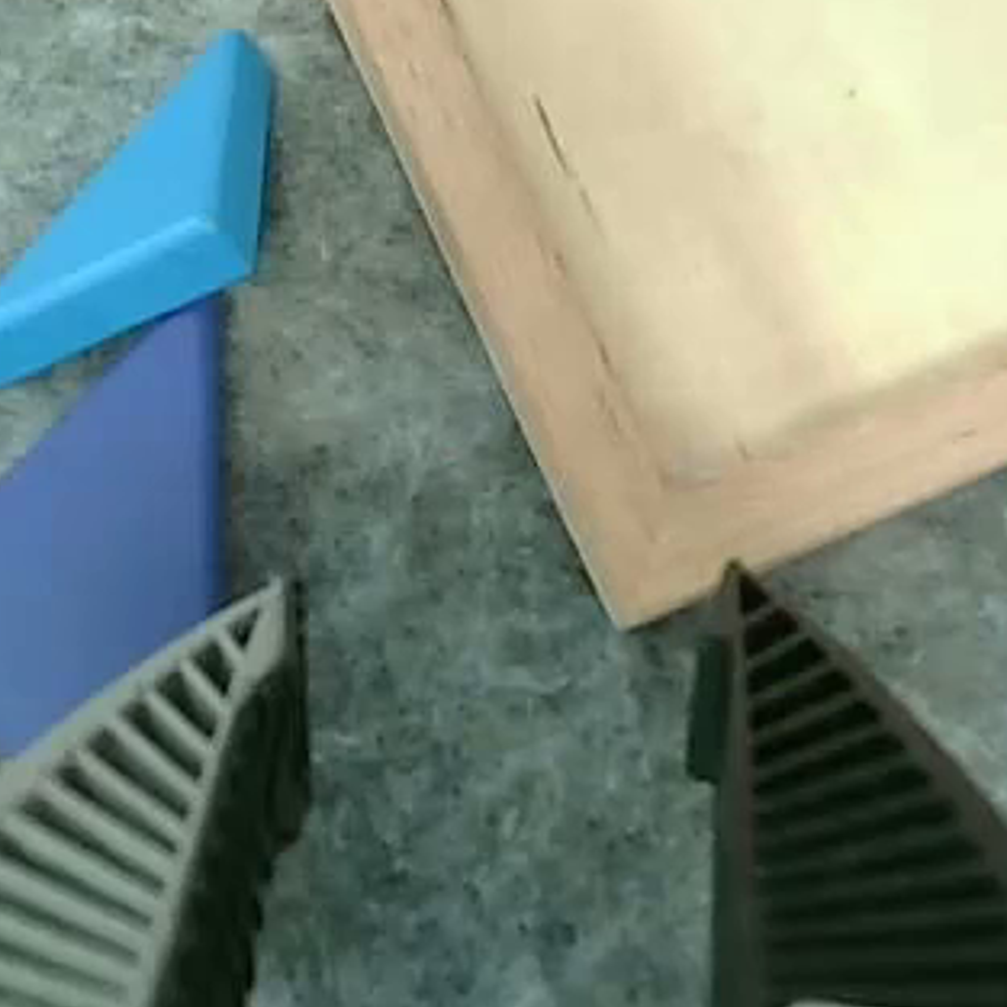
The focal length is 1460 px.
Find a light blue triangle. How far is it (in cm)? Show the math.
Location: (159, 230)
Edges: (85, 184), (207, 294)
Size in pixels = √((207 - 85)² + (294 - 184)²) = 164 px
True size ≈ 1.8 cm
Distance = focal length × true size / size in pixels = 1460 × 1.8 / 164 = 16.0 cm
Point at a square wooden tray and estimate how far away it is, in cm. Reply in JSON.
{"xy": [896, 72], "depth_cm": 17.9}
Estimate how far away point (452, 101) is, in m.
0.160
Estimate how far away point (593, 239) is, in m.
0.173
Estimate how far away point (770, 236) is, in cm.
17.4
